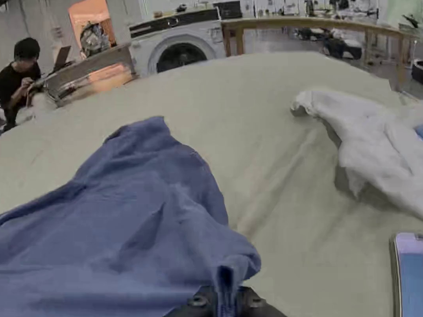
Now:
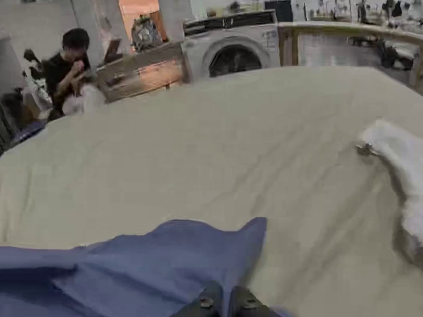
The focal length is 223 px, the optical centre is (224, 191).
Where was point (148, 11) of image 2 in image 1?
[99, 19]
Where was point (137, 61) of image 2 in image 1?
[86, 67]
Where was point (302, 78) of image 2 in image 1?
[242, 62]
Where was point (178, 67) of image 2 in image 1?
[125, 69]
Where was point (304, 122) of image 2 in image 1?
[241, 97]
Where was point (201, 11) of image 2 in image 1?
[149, 15]
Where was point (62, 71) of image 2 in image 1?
[14, 82]
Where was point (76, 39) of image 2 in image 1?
[26, 50]
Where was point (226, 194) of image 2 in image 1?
hidden
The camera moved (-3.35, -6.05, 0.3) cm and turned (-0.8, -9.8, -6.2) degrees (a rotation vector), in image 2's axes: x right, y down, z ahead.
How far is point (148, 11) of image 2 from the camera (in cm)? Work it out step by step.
Match in image 1: (99, 19)
Lens distortion: too large to triangulate
Depth ≈ 468.3 cm
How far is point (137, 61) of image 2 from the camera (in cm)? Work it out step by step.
Match in image 1: (86, 67)
Lens distortion: too large to triangulate
Depth ≈ 142.1 cm
